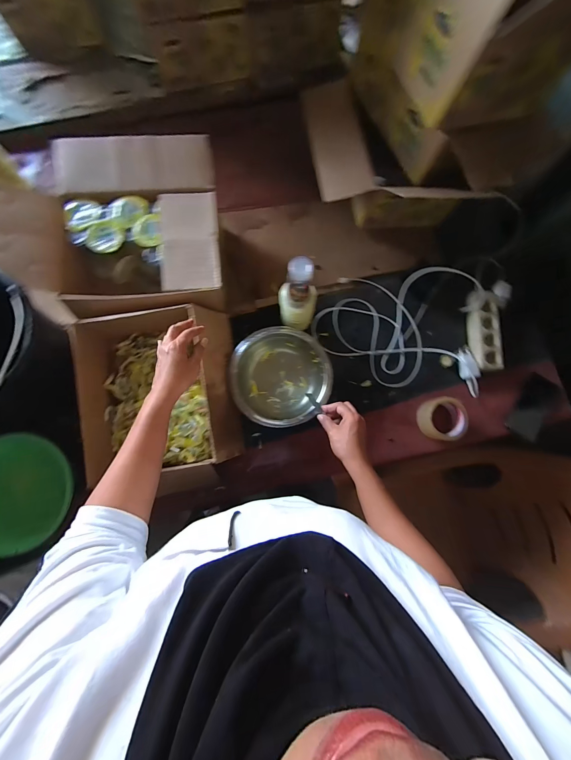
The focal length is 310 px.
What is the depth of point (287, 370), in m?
0.680
